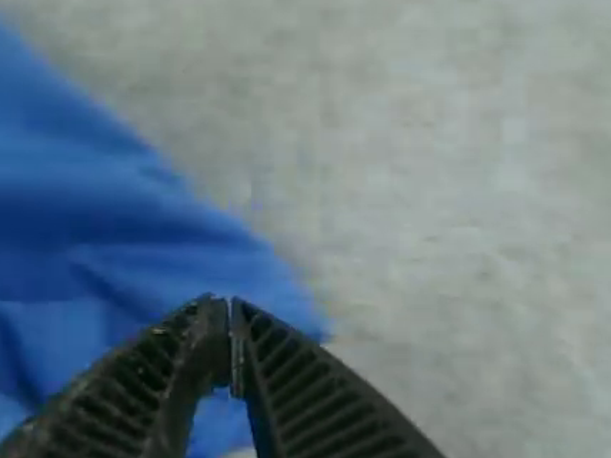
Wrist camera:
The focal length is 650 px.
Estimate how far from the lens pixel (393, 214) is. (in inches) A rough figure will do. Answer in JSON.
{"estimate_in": 10}
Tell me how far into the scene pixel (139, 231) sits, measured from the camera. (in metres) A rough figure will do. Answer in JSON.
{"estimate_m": 0.21}
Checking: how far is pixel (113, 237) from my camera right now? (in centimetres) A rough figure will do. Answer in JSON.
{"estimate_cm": 21}
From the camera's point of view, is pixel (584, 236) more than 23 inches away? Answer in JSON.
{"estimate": false}
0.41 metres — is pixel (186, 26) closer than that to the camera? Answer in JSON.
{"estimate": true}
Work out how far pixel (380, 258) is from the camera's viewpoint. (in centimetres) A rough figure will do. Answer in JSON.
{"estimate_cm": 26}
